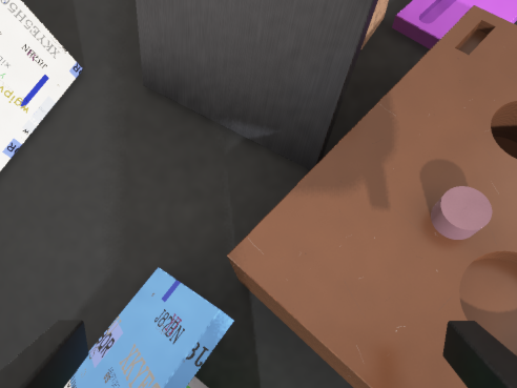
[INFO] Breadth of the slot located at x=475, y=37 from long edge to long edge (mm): 9
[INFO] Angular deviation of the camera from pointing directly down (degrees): 27
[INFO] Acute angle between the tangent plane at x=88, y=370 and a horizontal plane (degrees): 47
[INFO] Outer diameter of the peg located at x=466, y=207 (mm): 20
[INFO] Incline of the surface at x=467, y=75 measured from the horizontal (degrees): 0
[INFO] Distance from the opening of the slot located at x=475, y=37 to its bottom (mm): 6
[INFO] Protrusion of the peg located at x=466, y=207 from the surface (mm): 12
